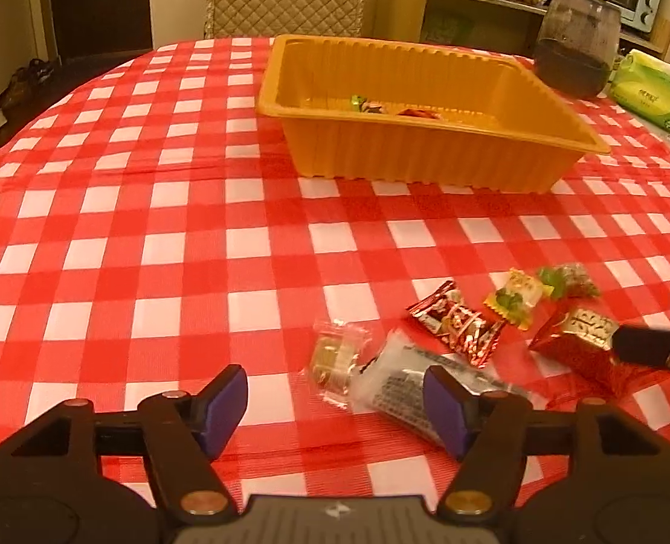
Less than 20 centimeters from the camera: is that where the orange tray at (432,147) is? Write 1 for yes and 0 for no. 0
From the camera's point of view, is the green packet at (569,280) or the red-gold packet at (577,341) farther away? green packet
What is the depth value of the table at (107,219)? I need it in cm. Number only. 28.9
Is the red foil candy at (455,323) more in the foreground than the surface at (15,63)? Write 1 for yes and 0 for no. 1
